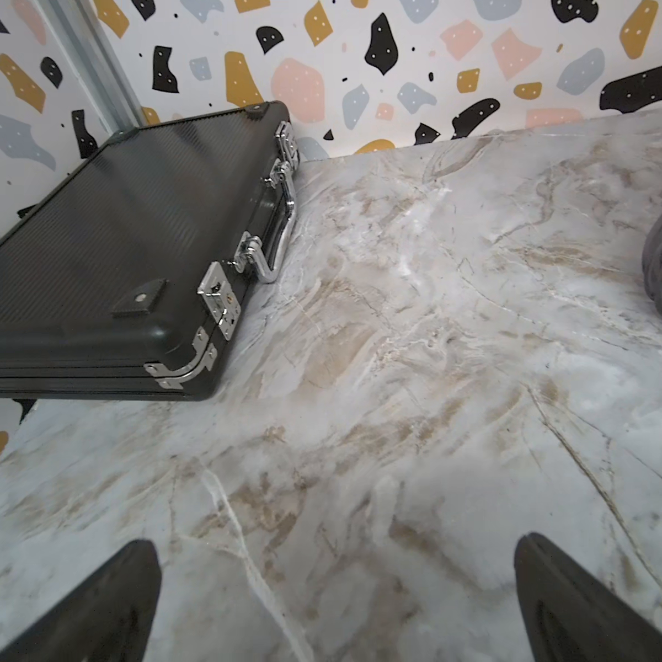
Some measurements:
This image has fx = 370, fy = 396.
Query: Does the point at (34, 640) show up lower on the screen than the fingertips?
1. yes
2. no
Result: 1
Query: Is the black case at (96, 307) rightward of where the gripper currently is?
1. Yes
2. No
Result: 2
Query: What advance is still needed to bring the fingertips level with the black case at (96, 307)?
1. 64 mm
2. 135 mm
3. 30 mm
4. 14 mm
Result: 2
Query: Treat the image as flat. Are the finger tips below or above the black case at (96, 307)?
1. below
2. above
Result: 1
